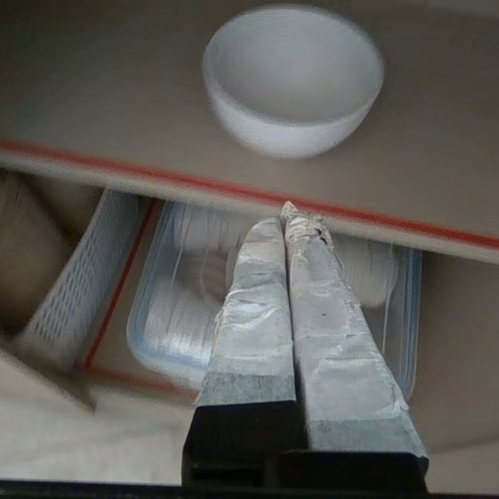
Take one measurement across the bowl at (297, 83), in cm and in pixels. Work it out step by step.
Physical size ≈ 12.0 cm
Edges: (210, 40), (363, 116)
Apparent size = √((363 − 210)² + (116 − 40)²) = 171 px
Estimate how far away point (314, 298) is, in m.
0.097
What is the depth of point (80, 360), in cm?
66.4
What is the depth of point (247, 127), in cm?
29.6
